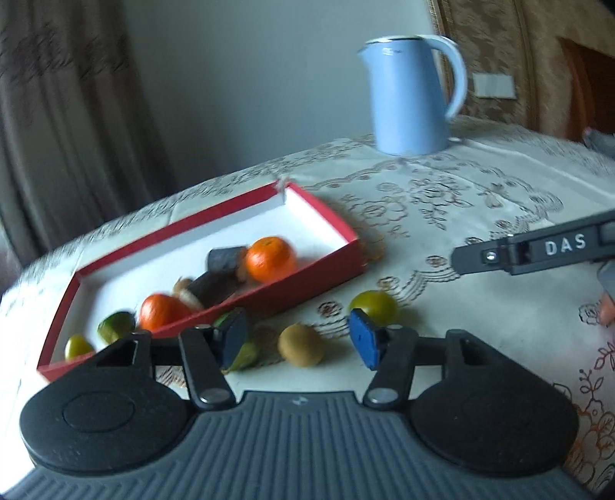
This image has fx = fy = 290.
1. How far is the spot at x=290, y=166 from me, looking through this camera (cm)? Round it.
56
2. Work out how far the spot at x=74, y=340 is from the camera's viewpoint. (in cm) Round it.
18
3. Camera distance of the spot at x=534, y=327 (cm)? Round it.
14
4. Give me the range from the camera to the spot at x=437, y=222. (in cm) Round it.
28
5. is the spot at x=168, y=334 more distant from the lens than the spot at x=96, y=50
nope
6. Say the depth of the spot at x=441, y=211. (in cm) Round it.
30
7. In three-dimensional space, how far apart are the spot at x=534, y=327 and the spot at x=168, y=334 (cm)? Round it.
26
